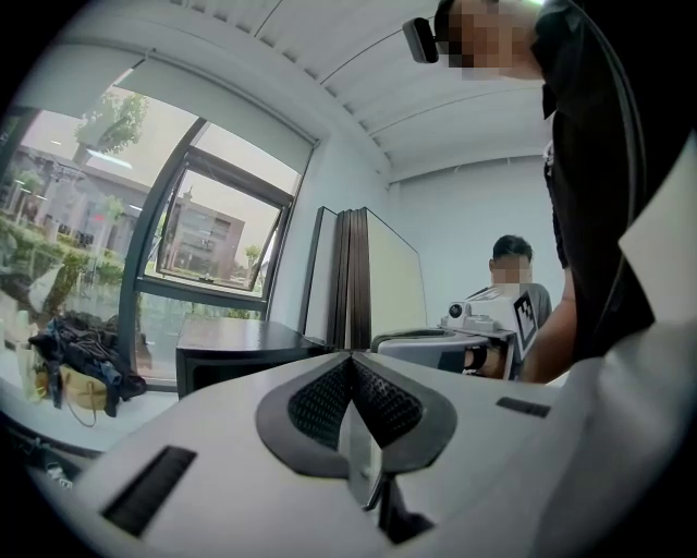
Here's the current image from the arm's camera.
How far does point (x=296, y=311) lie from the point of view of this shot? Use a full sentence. In camera coordinates, point (x=296, y=311) has a depth of 94.4 cm.
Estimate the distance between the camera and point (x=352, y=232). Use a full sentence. The range from the camera to point (x=352, y=232) is 97.1 cm.
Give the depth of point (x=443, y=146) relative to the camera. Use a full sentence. The camera's distance to point (x=443, y=146) comes out to 131.0 cm.
